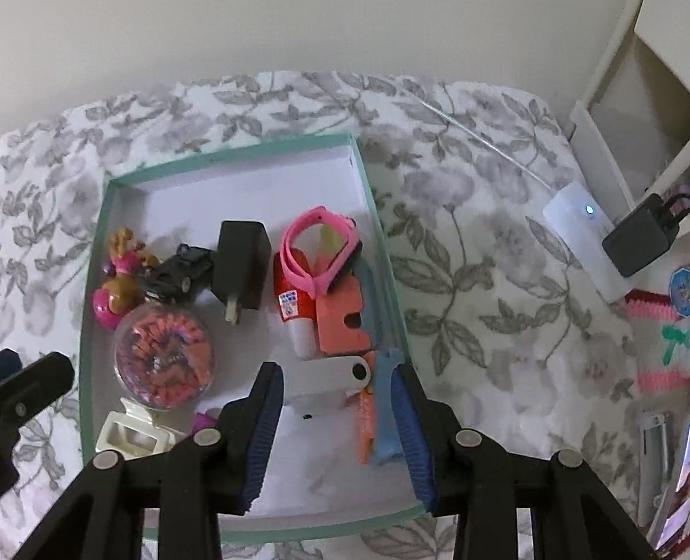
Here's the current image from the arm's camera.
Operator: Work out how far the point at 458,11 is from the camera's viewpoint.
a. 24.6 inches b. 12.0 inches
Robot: b
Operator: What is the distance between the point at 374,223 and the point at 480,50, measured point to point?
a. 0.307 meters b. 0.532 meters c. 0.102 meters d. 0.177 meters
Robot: a
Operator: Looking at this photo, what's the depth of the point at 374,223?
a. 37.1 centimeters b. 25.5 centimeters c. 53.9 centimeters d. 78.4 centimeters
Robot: b
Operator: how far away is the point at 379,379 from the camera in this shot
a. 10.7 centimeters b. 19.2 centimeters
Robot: b
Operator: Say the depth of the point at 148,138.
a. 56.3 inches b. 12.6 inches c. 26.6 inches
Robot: b
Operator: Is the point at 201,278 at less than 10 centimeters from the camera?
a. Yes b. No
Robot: b
